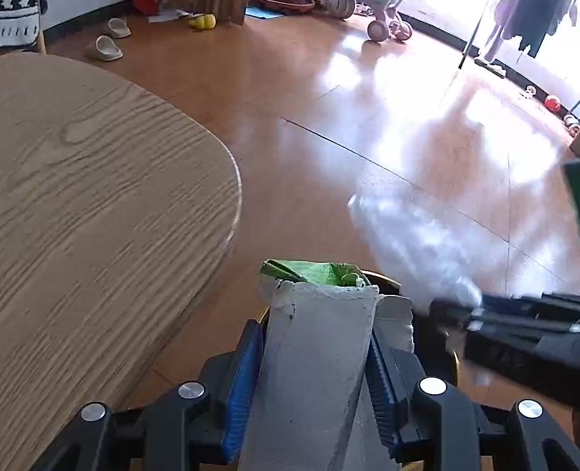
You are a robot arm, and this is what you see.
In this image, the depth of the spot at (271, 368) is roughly 10 cm.
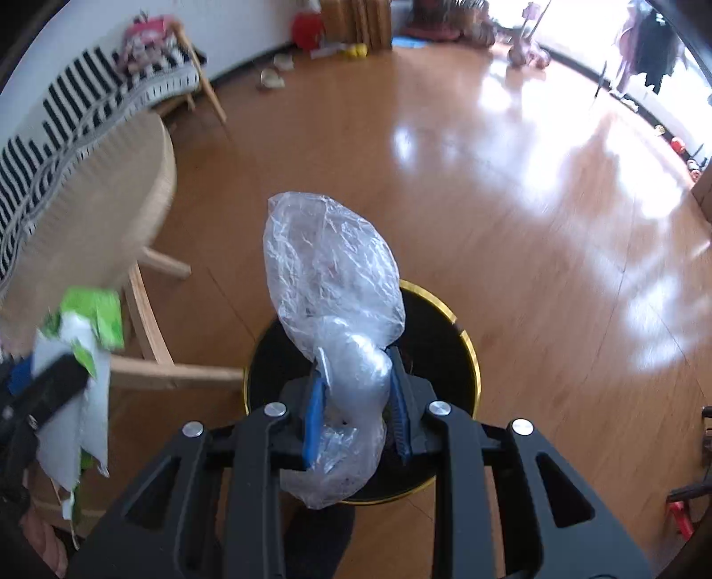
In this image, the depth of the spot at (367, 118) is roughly 87 cm.
